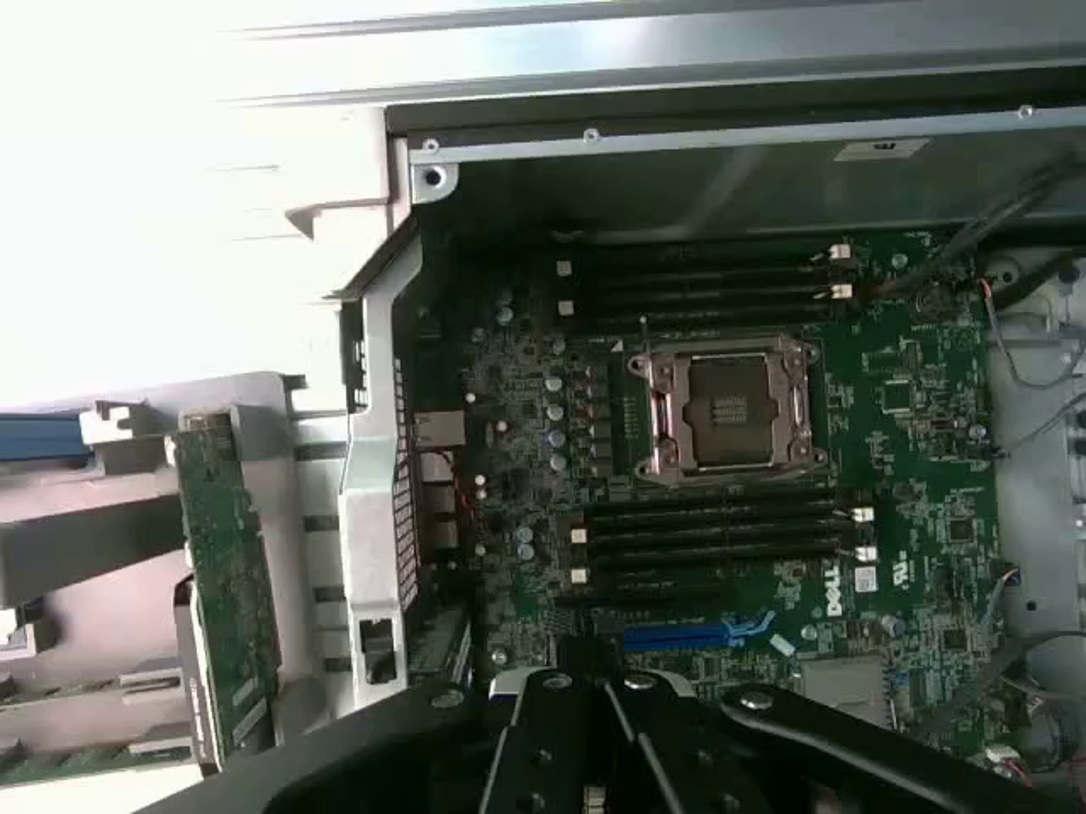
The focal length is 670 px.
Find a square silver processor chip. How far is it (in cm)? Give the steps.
Location: (730, 407)
Edges: (651, 417), (808, 403)
Span in the image = sqrt((808 - 651)^2 + (417 - 403)^2) = 158 px
Actual span: about 8.3 cm
Depth = focal length * actual span / span in the image = 670 * 8.3 / 158 = 35.2 cm
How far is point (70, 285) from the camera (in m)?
0.368
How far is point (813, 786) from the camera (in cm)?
8.9
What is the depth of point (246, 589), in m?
0.325
